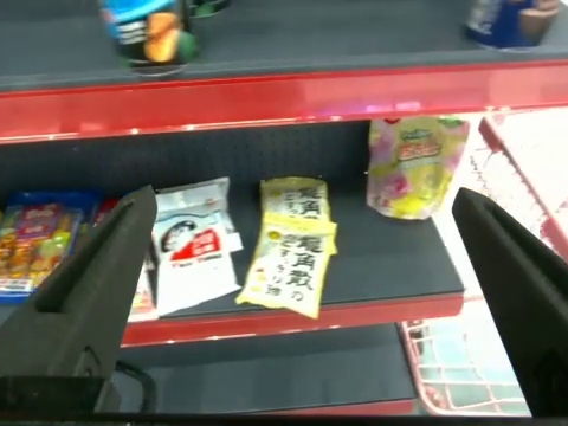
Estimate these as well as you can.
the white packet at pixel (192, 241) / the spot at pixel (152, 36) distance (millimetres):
428
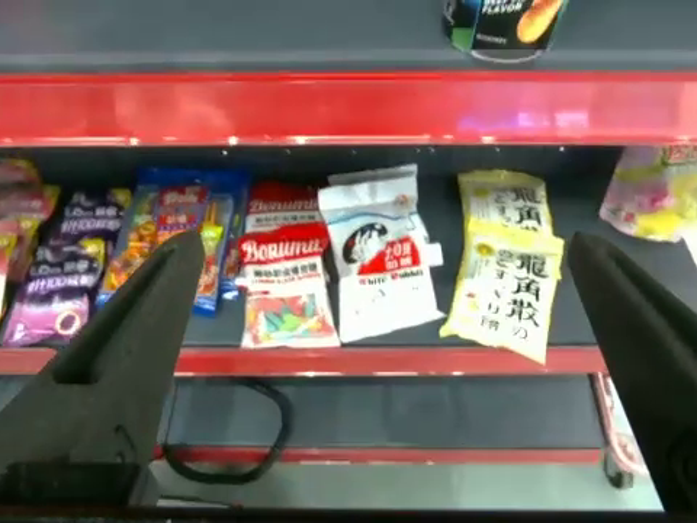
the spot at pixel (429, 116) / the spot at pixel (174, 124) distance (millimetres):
148
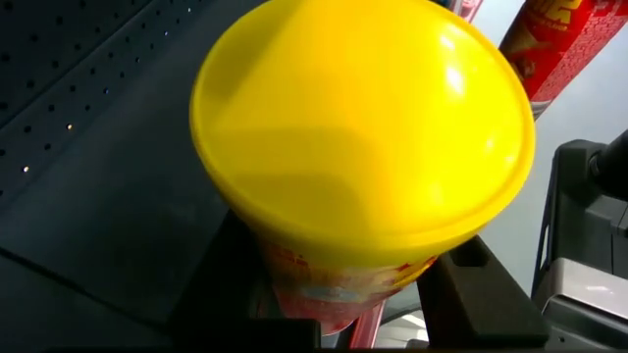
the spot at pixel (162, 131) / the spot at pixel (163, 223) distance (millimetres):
96
